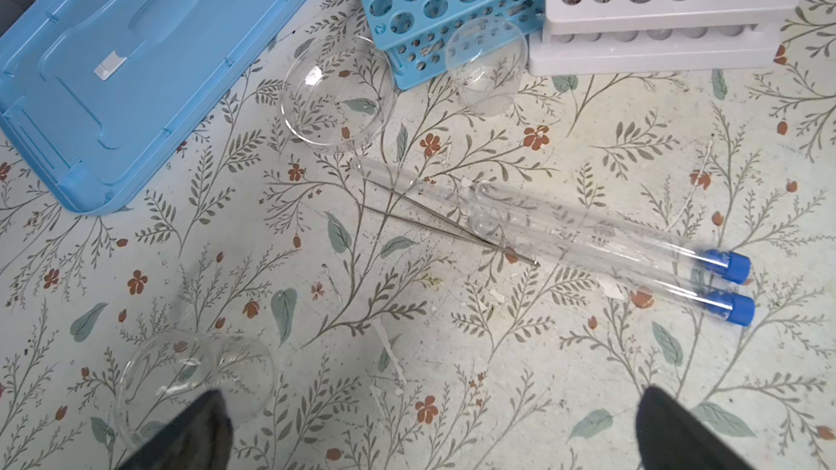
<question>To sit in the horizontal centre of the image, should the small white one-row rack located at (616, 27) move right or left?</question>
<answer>left</answer>
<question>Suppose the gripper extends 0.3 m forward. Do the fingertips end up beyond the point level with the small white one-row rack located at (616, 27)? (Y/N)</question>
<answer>Y</answer>
